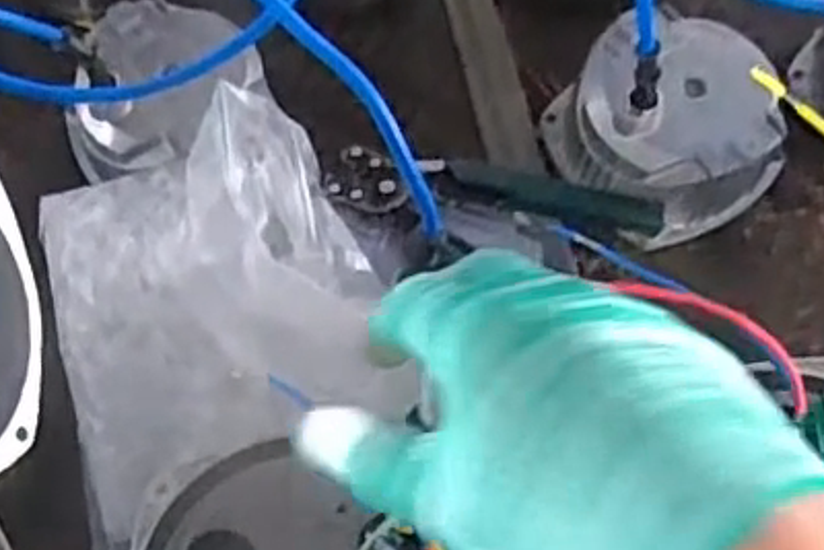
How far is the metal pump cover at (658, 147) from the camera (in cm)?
70.8
